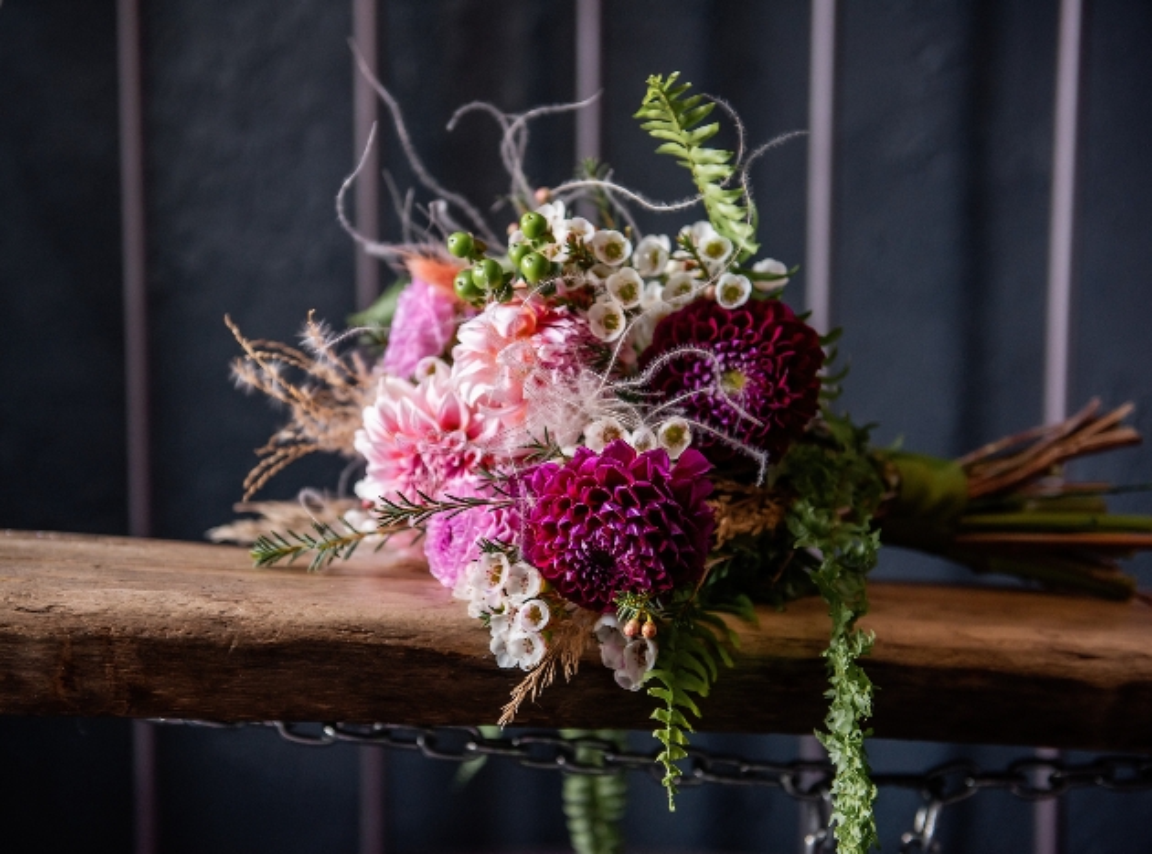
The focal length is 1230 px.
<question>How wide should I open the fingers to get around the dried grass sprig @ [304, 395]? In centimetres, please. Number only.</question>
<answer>7.7</answer>
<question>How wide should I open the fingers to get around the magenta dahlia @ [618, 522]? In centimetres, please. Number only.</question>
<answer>8.1</answer>
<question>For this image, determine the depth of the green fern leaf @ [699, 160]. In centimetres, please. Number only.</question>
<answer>60.9</answer>
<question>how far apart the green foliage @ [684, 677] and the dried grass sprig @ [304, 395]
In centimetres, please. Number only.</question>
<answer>26.6</answer>
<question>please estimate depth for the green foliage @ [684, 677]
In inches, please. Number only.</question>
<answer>21.5</answer>
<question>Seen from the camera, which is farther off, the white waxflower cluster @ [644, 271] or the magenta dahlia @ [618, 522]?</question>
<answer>white waxflower cluster</answer>
